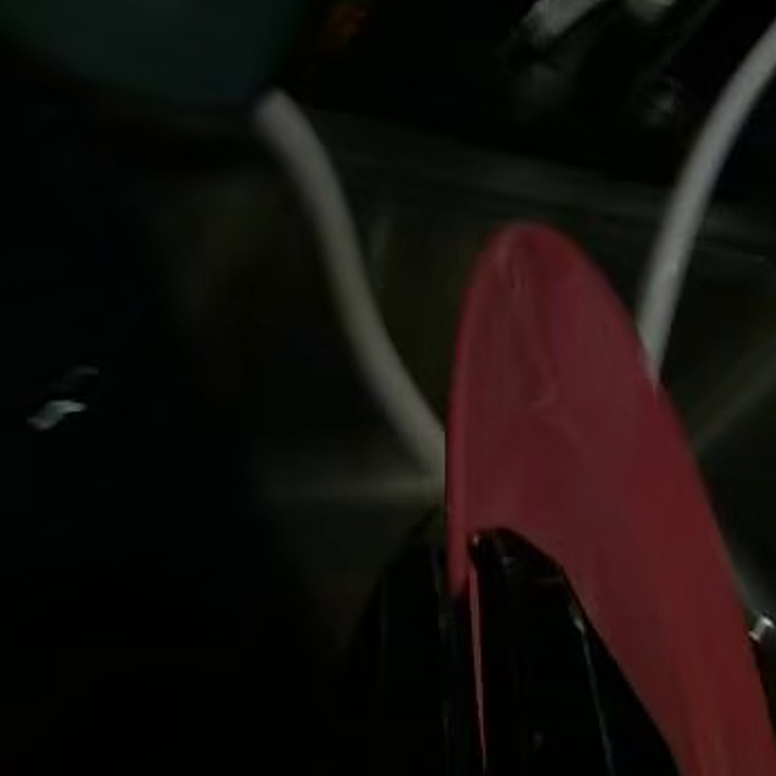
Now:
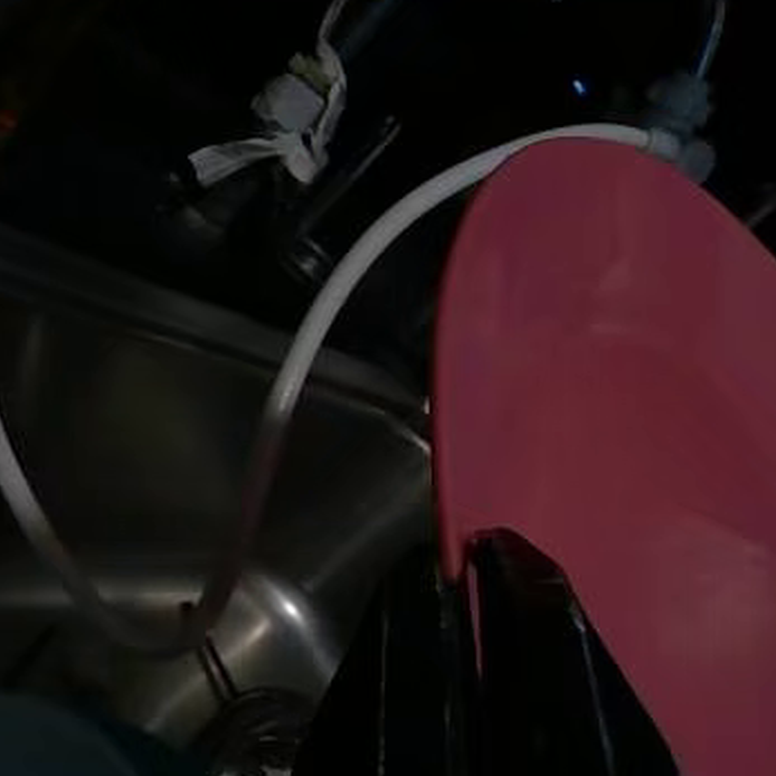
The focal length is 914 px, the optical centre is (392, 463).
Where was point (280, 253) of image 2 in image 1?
[635, 95]
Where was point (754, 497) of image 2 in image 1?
out of view
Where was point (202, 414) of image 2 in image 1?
hidden
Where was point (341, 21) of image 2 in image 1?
out of view
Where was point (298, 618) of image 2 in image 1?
hidden
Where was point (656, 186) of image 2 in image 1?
out of view
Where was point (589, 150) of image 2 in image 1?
out of view
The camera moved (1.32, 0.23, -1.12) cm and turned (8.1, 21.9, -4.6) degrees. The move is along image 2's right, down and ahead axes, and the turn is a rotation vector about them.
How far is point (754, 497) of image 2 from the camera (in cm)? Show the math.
In image 1: out of view, so can't triangulate
Depth by eye ≈ 20.6 cm
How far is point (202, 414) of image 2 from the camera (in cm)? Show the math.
In image 1: hidden, so can't triangulate
Depth by eye ≈ 47.2 cm
